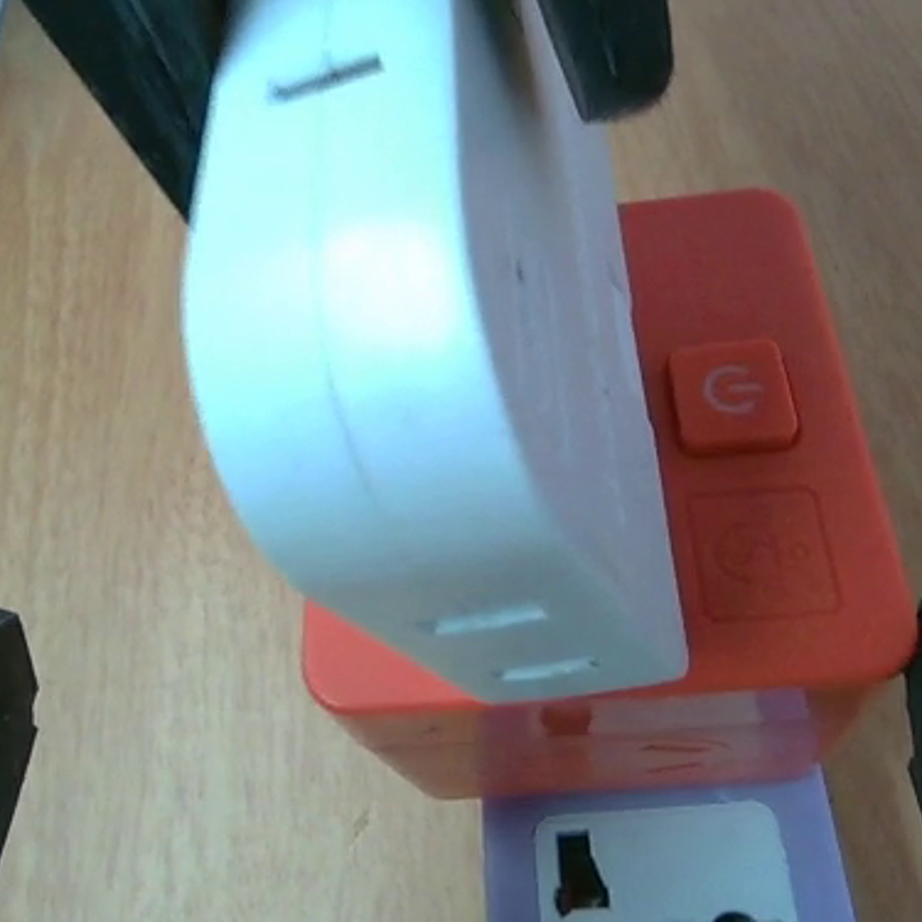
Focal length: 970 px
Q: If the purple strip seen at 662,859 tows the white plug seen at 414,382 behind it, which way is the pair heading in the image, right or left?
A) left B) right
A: B)
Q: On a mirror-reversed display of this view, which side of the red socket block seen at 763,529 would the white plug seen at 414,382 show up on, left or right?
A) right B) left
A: A)
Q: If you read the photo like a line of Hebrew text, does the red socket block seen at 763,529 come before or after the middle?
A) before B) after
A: A)
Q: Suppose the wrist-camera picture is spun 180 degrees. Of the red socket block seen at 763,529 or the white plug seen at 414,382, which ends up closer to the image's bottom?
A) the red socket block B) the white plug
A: B)
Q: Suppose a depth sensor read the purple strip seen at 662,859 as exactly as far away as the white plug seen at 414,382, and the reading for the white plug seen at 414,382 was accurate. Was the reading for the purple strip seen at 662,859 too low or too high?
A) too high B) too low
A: B)
